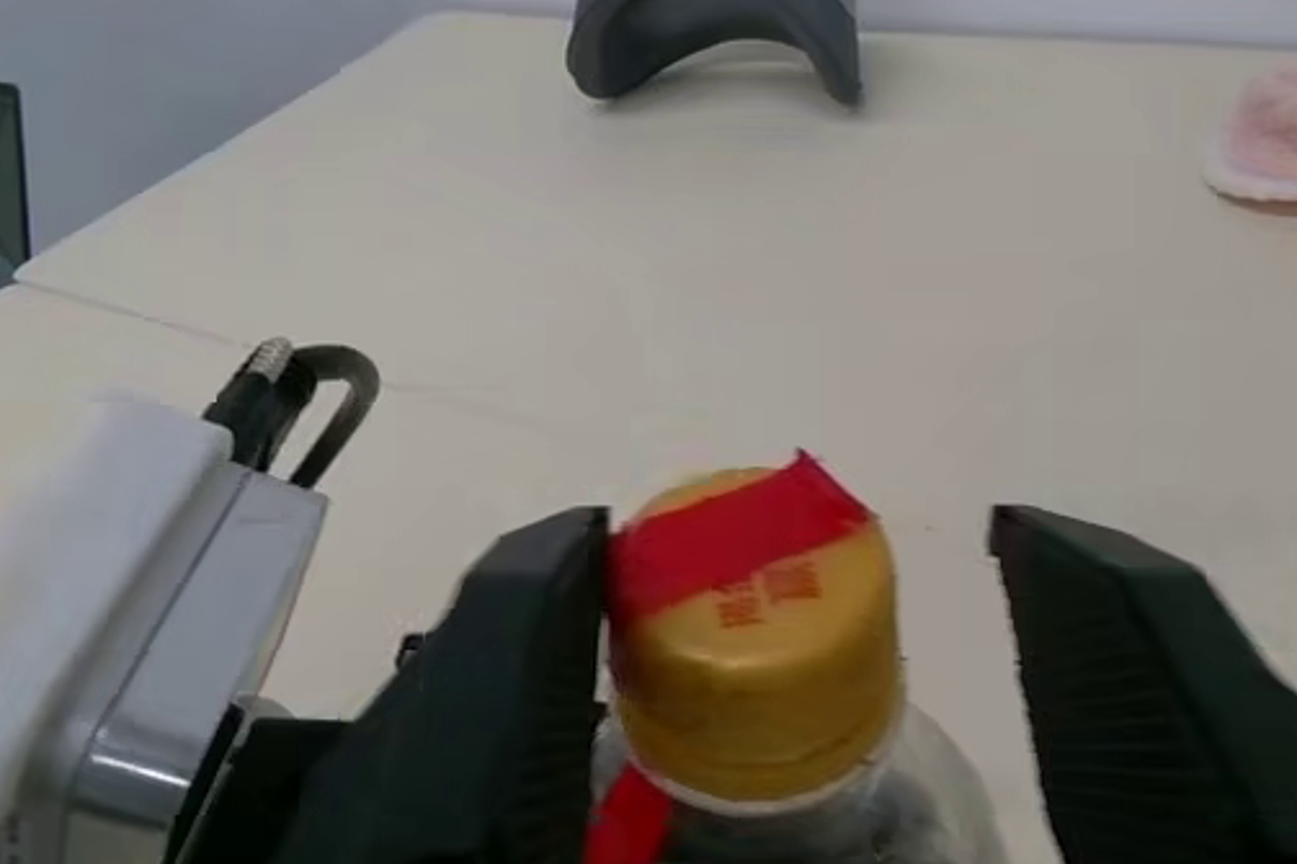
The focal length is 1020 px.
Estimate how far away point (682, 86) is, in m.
0.607
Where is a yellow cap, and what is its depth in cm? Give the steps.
Position in the image: (759, 687)
Edges: (630, 745), (896, 632)
Size in the image = sqrt((896 - 630)^2 + (745 - 632)^2) = 289 px
True size ≈ 2.7 cm
Depth = focal length * true size / size in the image = 1020 * 2.7 / 289 = 9.5 cm
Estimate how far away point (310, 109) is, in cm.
68.4
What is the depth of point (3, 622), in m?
0.086
